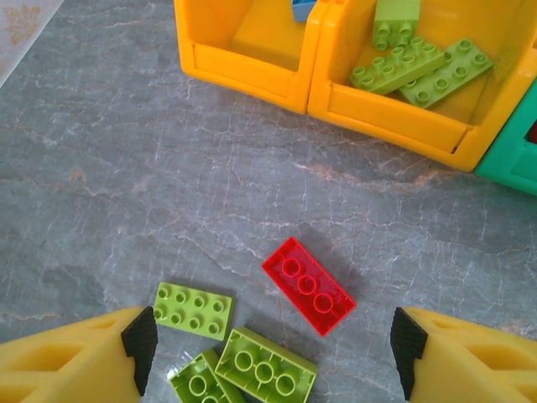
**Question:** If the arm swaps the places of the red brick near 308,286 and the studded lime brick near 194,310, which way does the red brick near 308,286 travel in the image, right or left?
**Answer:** left

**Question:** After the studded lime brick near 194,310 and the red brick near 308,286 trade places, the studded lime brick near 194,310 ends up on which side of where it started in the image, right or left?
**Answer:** right

